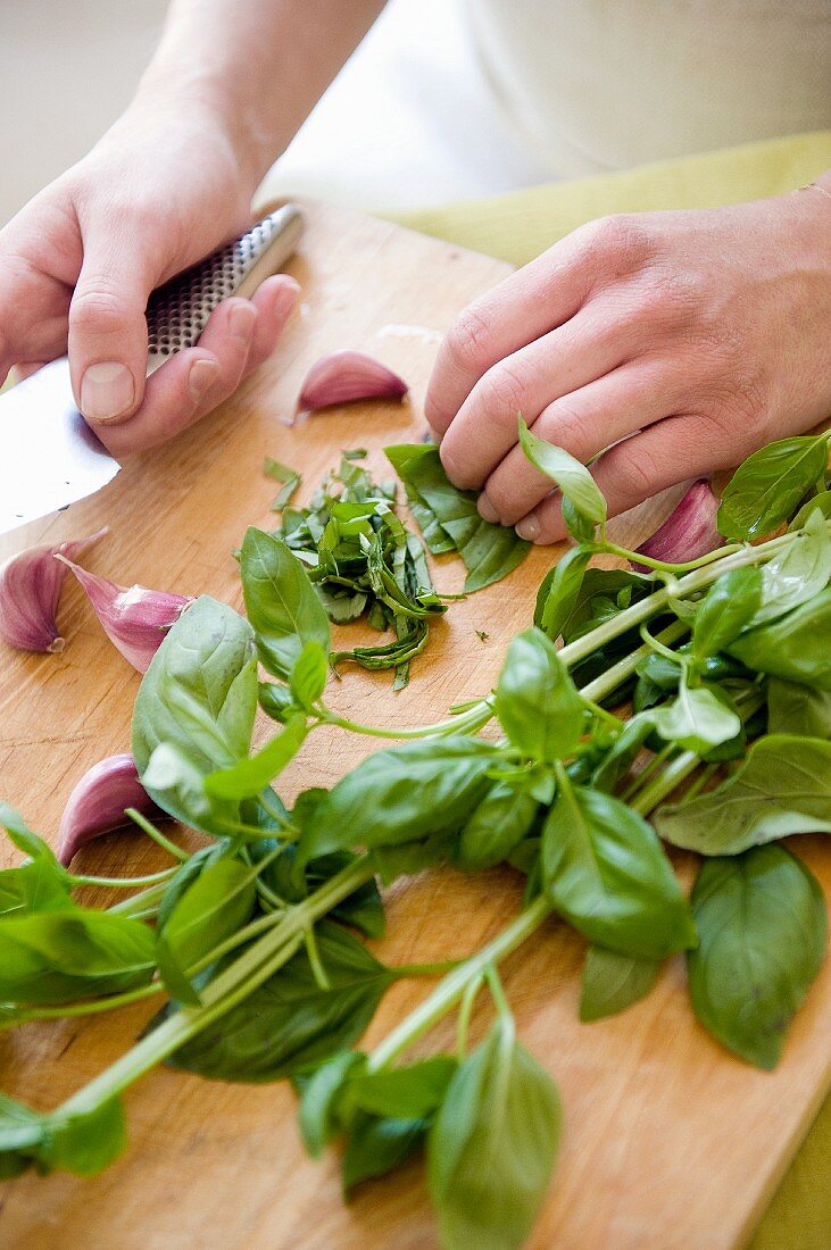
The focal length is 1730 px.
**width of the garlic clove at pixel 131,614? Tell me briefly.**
Probably around 0.7 inches.

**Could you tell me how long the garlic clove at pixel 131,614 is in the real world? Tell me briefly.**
1.5 inches end to end.

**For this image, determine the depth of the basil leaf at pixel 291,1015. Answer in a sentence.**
I'd estimate 16.2 inches.

